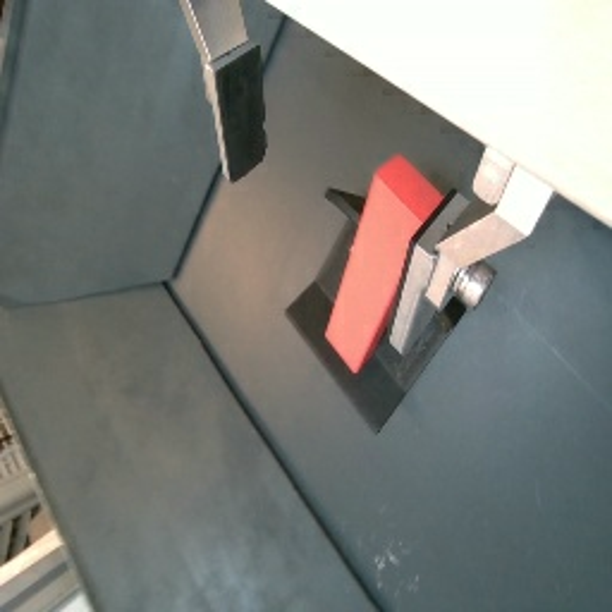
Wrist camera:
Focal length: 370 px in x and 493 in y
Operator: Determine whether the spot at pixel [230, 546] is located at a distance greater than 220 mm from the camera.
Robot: Yes
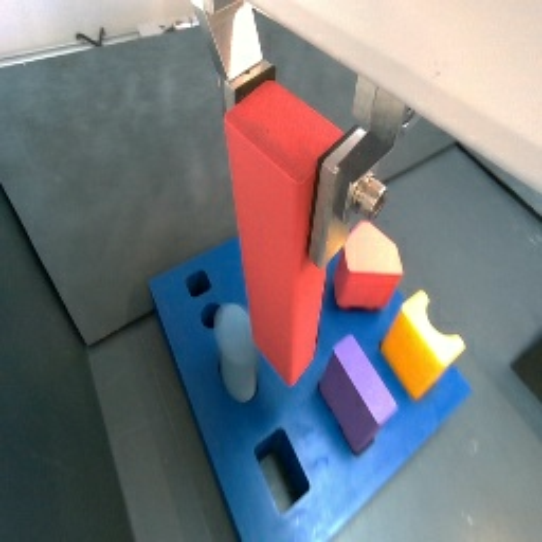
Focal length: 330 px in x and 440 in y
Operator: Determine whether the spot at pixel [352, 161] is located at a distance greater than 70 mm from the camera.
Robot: Yes
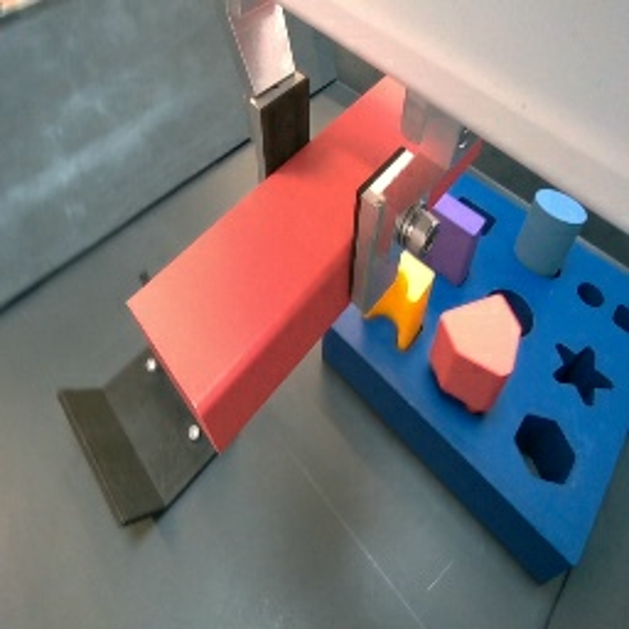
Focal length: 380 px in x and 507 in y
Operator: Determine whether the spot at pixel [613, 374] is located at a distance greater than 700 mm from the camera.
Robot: No
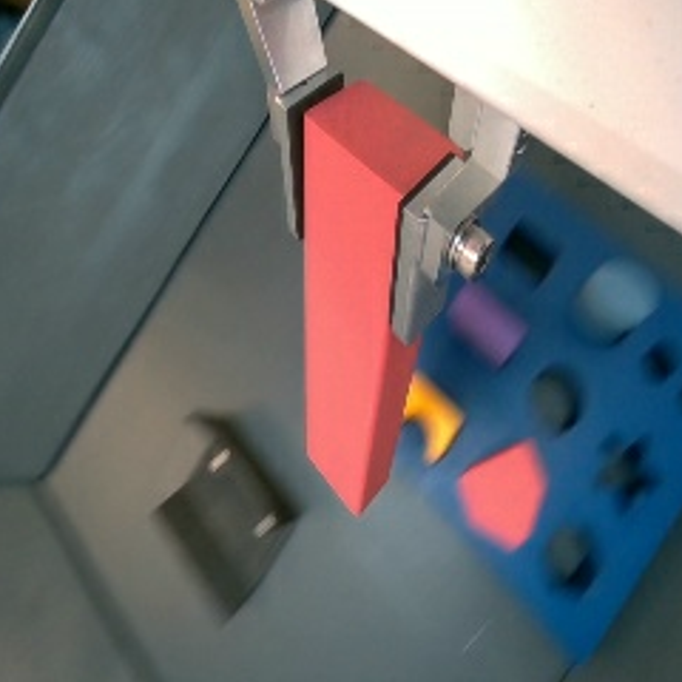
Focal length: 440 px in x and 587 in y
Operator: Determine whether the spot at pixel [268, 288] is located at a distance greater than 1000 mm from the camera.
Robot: No
